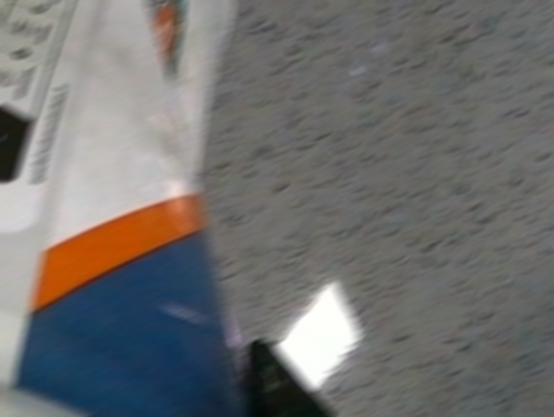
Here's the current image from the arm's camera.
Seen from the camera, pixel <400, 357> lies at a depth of 12.2 inches.
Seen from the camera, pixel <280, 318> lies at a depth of 11.7 inches.
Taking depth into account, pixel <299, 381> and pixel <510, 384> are 9.8 inches apart.
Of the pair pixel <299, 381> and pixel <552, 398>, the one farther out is pixel <552, 398>.
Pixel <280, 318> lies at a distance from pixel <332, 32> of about 3.9 inches.
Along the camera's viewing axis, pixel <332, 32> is 10.1 inches out.
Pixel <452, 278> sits 11.8 inches from the camera.
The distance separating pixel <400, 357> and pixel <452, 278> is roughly 1.4 inches.
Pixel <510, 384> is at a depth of 12.6 inches.
